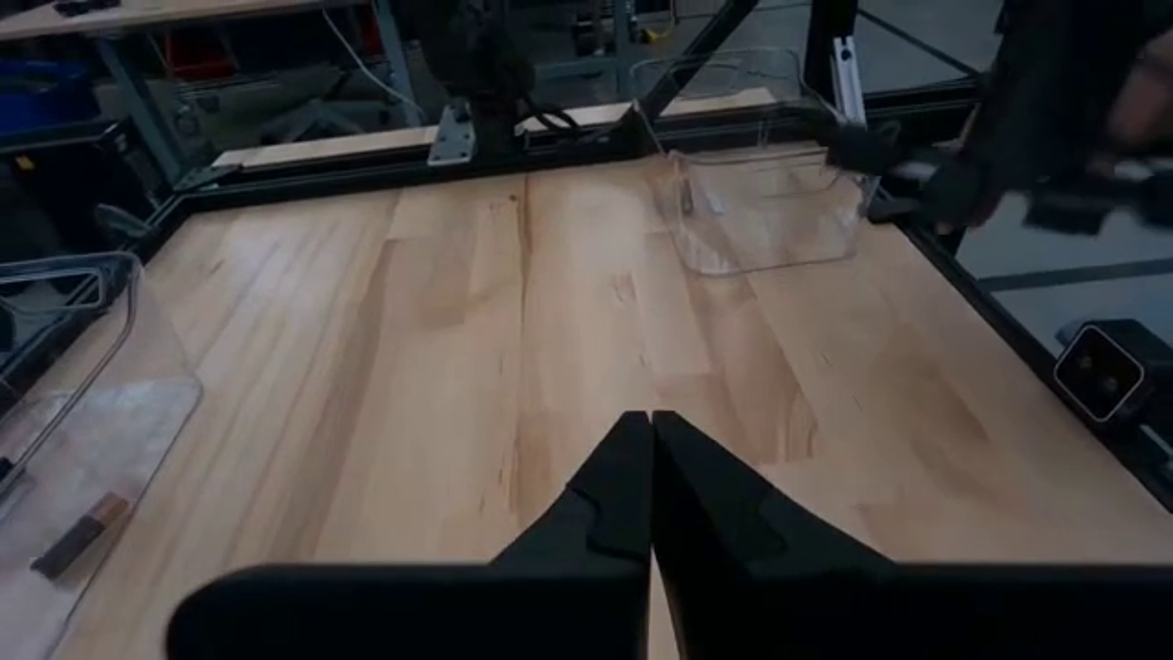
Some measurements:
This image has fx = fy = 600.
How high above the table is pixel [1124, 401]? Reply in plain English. Its height is 3.4 cm.
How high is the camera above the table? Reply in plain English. The camera is at 29.0 cm.
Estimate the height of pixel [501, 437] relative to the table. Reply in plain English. It's 0.0 cm up.
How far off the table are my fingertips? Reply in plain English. I'd estimate 20.4 cm.
